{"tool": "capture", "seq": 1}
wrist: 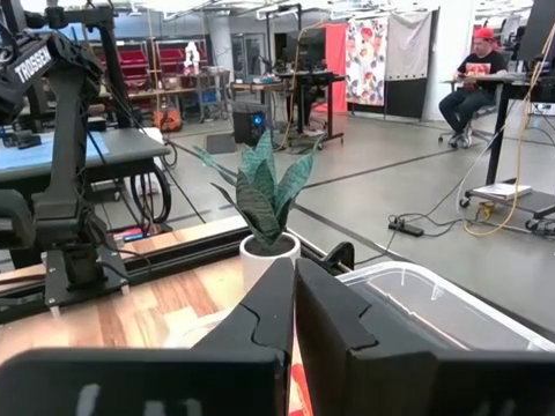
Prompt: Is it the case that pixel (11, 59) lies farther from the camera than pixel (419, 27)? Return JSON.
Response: {"estimate": false}

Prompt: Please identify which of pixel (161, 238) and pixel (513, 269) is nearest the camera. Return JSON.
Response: {"estimate": "pixel (161, 238)"}

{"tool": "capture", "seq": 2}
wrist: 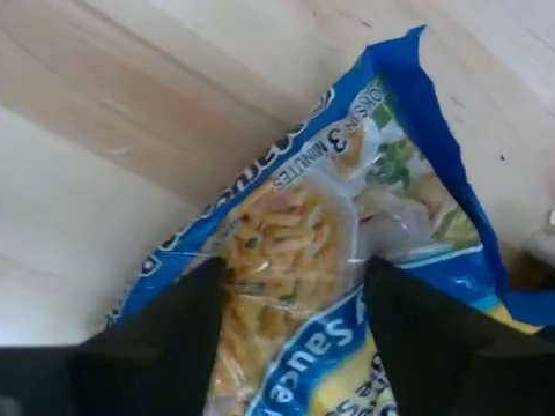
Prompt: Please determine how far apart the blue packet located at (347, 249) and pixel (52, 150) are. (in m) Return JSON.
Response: {"estimate_m": 0.08}

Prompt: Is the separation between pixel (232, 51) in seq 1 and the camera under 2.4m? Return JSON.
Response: {"estimate": false}

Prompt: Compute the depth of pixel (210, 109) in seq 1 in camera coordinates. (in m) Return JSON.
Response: {"estimate_m": 5.79}

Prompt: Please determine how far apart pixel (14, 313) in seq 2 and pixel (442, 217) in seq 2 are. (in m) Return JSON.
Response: {"estimate_m": 0.13}

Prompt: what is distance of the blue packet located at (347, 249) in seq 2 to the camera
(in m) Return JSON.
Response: {"estimate_m": 0.10}

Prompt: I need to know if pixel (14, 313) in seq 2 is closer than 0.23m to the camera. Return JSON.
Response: {"estimate": true}

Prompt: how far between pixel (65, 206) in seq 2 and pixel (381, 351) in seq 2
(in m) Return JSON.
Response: {"estimate_m": 0.09}

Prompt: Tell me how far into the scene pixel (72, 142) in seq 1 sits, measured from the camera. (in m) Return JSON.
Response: {"estimate_m": 0.56}

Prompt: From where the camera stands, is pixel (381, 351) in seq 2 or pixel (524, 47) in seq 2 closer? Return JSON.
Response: {"estimate": "pixel (381, 351) in seq 2"}

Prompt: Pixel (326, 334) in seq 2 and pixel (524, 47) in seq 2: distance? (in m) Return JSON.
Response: {"estimate_m": 0.10}

